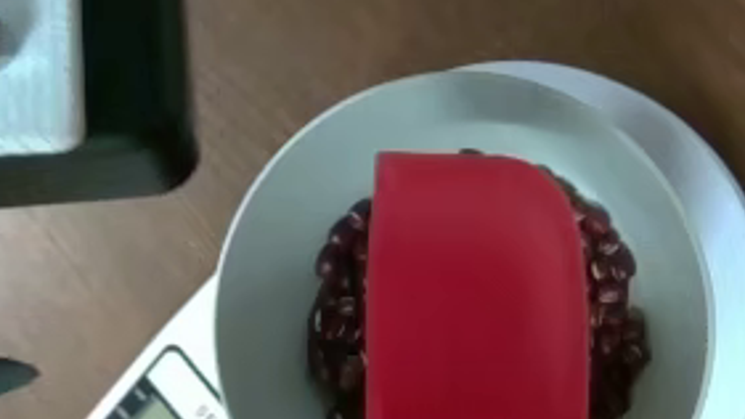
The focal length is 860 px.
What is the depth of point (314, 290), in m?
0.250
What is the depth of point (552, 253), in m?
0.100
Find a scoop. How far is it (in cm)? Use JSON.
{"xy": [475, 261], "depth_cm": 9.7}
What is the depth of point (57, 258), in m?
0.332
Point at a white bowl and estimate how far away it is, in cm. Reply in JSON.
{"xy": [457, 110], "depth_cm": 21.7}
